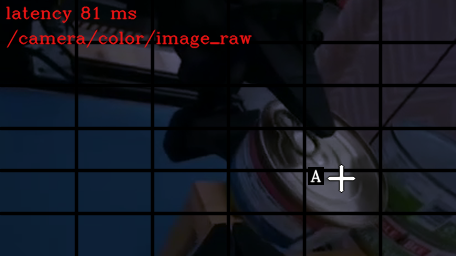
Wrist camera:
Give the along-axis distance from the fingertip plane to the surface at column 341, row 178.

Approximately 8.1cm

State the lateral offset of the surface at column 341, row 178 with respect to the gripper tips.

Right 6.7cm

